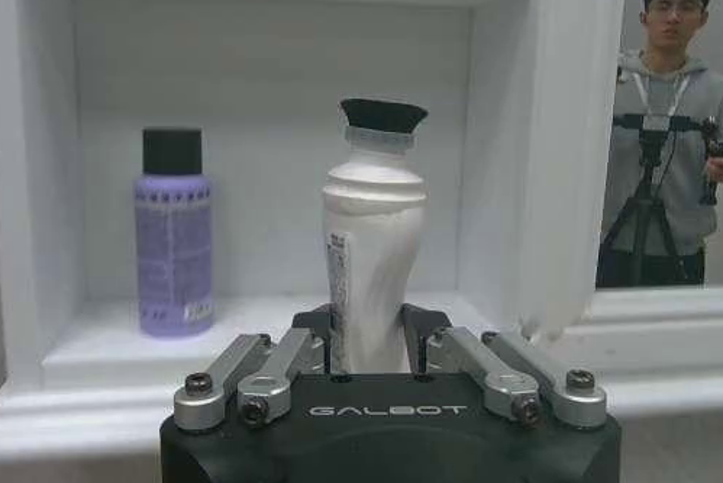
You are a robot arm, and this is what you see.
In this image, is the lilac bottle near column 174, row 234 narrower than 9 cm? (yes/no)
yes
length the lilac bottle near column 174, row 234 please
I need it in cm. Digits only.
11.9
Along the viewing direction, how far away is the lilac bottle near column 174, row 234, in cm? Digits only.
32.3
